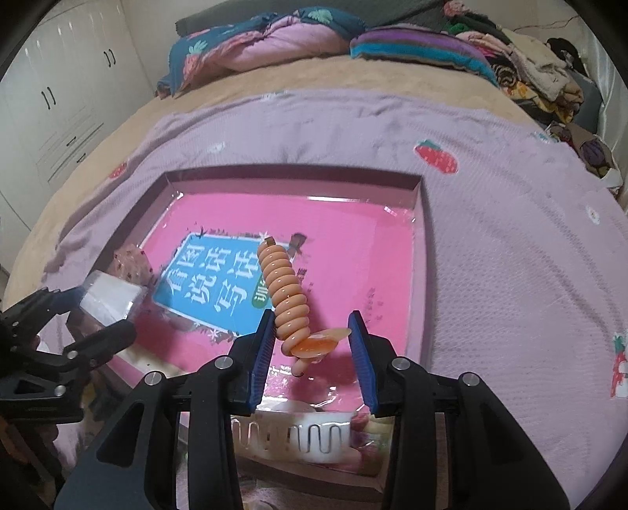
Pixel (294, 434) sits 8.9 cm from the camera.
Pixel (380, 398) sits 6.4 cm from the camera.
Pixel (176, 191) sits 27.4 cm from the camera.
